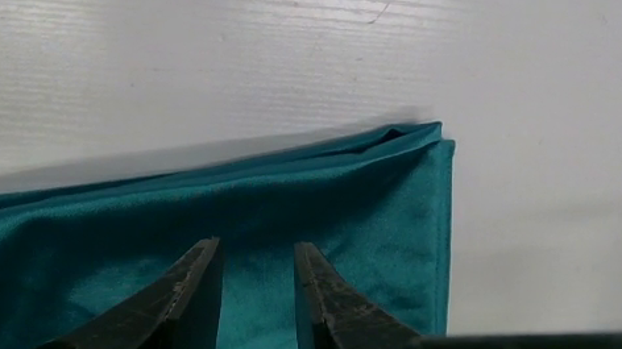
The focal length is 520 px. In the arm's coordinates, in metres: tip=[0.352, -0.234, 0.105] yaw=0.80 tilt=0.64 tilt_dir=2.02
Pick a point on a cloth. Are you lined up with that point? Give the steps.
Cloth: at (7, 271)
Where the gripper would land if lowered straight down: (216, 179)
Offset right in the picture ≈ -0.087 m
Offset up in the picture ≈ -0.032 m
Picture right, in the arm's axes = (cos(yaw), sin(yaw)) = (cos(0.80), sin(0.80)) = (0.697, 0.717)
Picture up, in the arm's axes = (-sin(yaw), cos(yaw)) = (-0.717, 0.697)
Move = offset right × picture right + offset up × picture up = -0.087 × (0.697, 0.717) + (-0.032) × (-0.717, 0.697) = (-0.038, -0.085) m
Target = tip + move = (0.352, -0.234) + (-0.038, -0.085) = (0.314, -0.319) m
Distance to move = √((-0.038)² + (-0.085)²) = 0.093 m
Lined up (within 0.02 m)? 0.093 ≥ 0.02, so no
